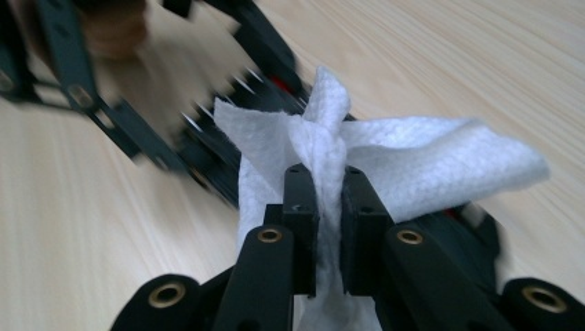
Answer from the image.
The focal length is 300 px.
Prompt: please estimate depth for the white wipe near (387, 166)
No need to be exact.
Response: Around 10 cm

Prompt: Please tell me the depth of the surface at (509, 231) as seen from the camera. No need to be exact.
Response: Around 14 cm

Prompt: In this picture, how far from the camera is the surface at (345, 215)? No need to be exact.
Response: Around 8 cm

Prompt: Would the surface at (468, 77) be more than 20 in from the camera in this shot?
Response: No

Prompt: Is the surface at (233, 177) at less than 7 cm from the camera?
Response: No

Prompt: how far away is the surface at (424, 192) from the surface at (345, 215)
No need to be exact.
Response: Around 3 cm

